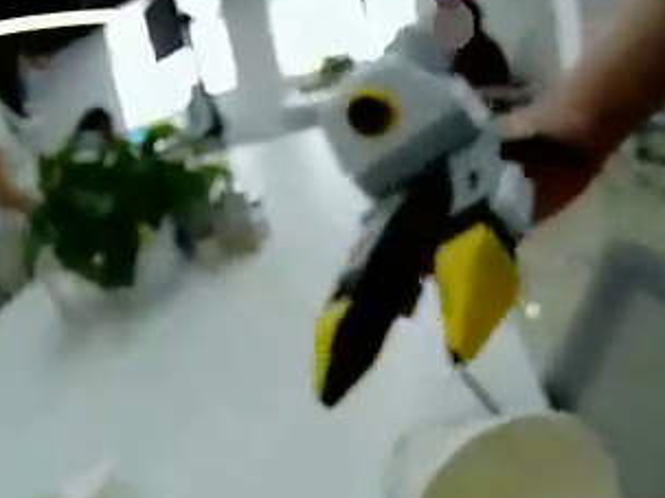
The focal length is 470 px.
1. How far away does the spot at <36, 450> sit from the point where this was shot (centimeters)? Say it as you would aloud.
Forty-nine centimetres
2. Find the depth of the spot at <121, 163>. I need it in centimeters. Say it as you would aloud.
Seventy-three centimetres
3. Give me the depth of the spot at <644, 29>. I need it in centimeters. Say it as you would aloud.
Twenty-six centimetres
4. camera to the spot at <64, 25> distance pls
I need it in centimeters. Say it as you would aloud.
Four hundred forty-eight centimetres
5. Compute the depth of the spot at <350, 306> in camera coordinates. I need it in centimeters. Say it as you would aloud.
Twenty centimetres
6. checking depth order, the spot at <510, 453> or the spot at <108, 496> nearer the camera?
The spot at <510, 453>
